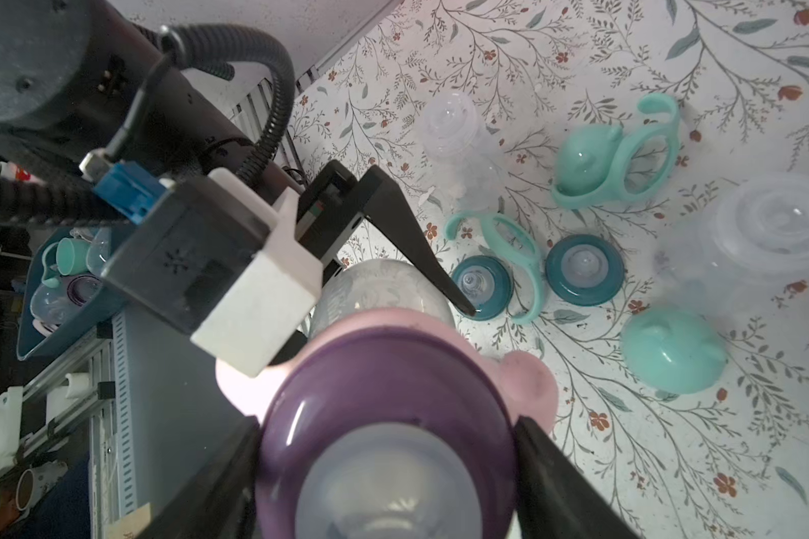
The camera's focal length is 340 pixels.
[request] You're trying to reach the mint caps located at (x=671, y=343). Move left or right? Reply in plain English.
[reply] The mint caps located at (x=671, y=343)? right.
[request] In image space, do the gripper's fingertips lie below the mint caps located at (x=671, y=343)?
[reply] Yes.
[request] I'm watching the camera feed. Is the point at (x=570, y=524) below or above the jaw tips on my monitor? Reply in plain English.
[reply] In the 2D image, the point at (x=570, y=524) is below the jaw tips.
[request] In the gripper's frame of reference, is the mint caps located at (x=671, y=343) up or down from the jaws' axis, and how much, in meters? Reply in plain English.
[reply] You'd move 0.093 m down.
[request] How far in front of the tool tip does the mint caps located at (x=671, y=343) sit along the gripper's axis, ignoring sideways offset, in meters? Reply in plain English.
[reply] About 0.143 m.
